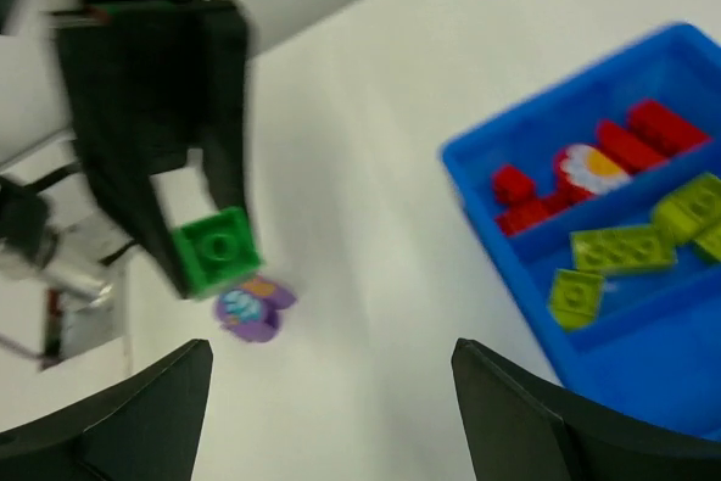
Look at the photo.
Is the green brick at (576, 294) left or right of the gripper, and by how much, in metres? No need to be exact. Right by 0.18 m
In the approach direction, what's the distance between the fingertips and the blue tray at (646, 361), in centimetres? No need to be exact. About 10 cm
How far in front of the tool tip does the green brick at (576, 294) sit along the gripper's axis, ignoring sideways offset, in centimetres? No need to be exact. About 14 cm
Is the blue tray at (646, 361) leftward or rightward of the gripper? Right
